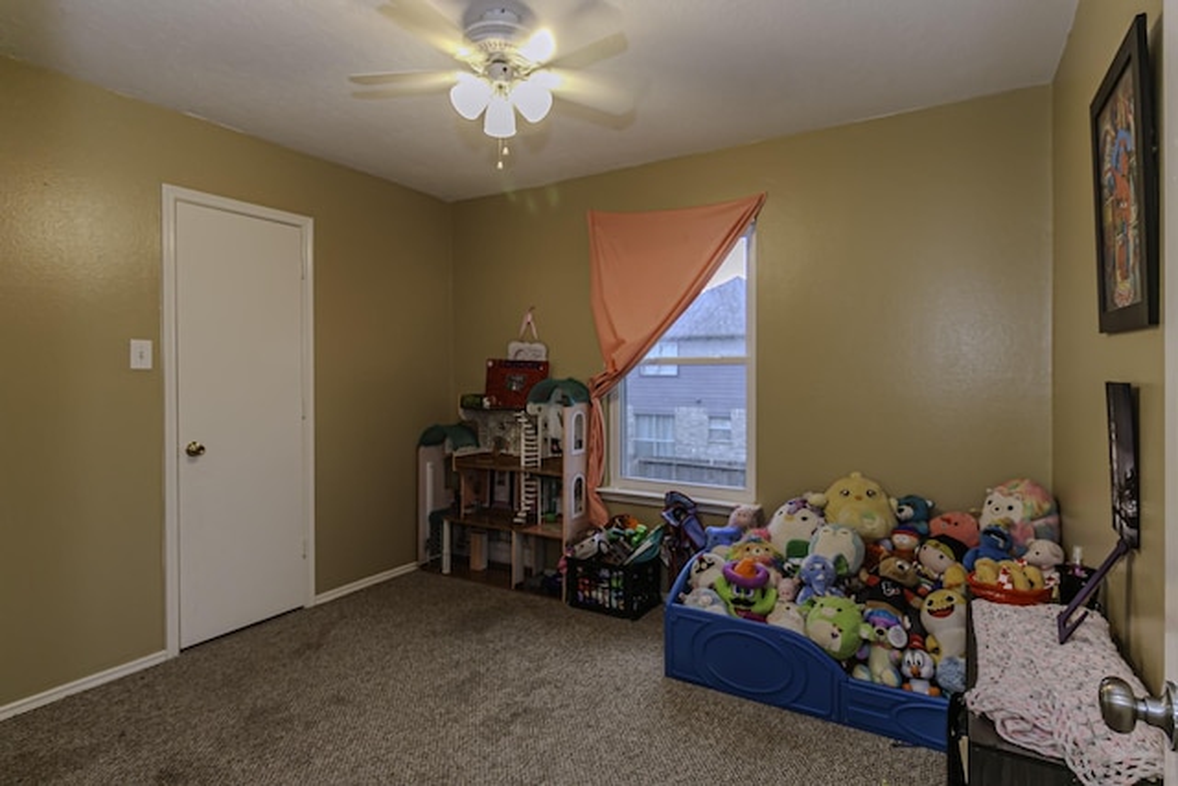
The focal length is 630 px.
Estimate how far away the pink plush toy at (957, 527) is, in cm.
259.6
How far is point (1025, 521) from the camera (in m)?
2.39
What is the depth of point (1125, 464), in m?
1.35
